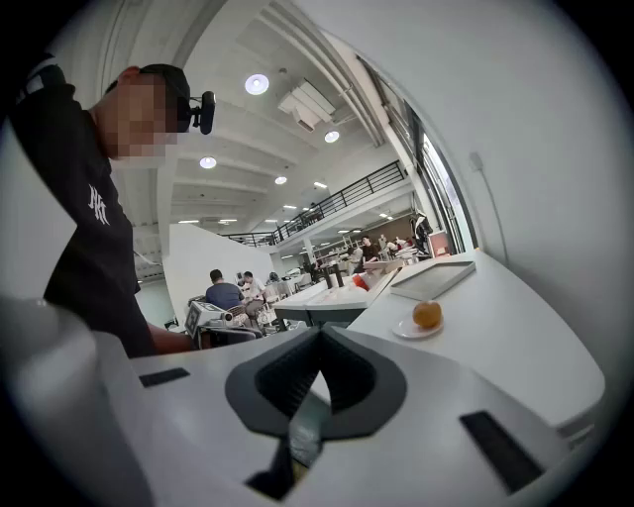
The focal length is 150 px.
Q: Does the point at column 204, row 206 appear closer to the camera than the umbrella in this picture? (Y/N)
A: Not visible
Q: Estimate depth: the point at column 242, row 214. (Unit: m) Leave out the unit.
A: 6.41
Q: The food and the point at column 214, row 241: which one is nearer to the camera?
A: food
